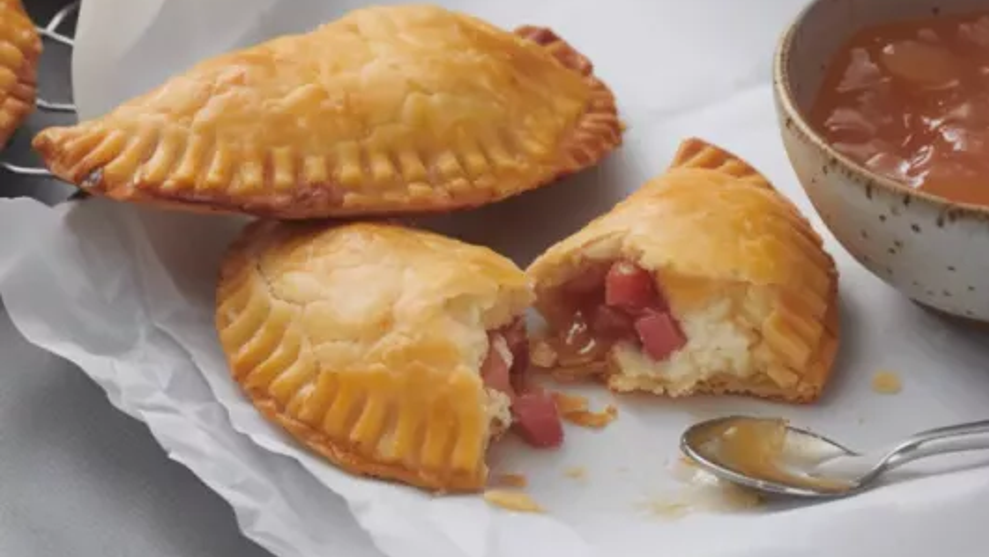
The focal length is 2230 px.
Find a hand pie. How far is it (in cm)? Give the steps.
Pixel: (352, 123)
Endpoints: (40, 151), (609, 95)
Size in the image = √((609 - 40)² + (151 - 95)²) = 572 px
True size ≈ 14.3 cm
Distance = focal length · true size / size in the image = 2230 · 14.3 / 572 = 55.8 cm
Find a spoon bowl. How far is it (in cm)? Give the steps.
Pixel: (762, 475)
Endpoints: (680, 440), (855, 481)
Size in the image = √((855 - 680)² + (481 - 440)²) = 180 px
True size ≈ 4.1 cm
Distance = focal length · true size / size in the image = 2230 · 4.1 / 180 = 50.8 cm
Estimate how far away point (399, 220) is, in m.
0.555
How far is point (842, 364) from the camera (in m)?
0.536
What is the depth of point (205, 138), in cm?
54.5
